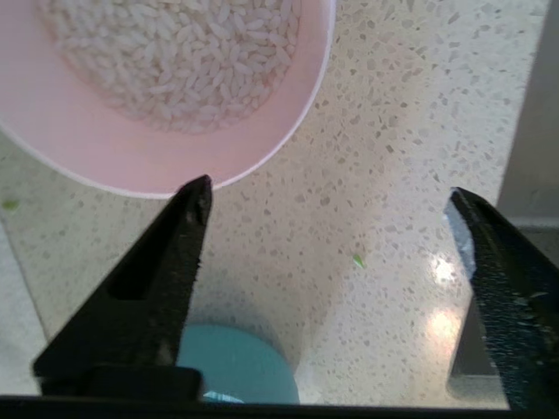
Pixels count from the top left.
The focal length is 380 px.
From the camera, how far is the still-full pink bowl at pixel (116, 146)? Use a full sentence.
Looking through the camera, the still-full pink bowl at pixel (116, 146) is about 6.5 inches away.
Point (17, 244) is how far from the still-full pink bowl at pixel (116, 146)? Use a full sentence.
Point (17, 244) lies at a distance from the still-full pink bowl at pixel (116, 146) of about 3.9 inches.
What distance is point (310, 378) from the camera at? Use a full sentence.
The estimated depth of point (310, 378) from the camera is 9.7 inches.
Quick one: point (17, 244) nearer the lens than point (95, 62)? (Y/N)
N
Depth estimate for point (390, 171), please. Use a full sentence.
Point (390, 171) is at a depth of 7.5 inches.
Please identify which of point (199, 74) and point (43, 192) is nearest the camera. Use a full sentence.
Of point (43, 192) and point (199, 74), the one nearer the lens is point (199, 74).
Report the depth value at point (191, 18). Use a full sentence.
From where the picture was taken, point (191, 18) is about 6.3 inches away.
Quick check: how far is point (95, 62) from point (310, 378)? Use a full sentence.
distance from point (95, 62) to point (310, 378) is roughly 8.6 inches
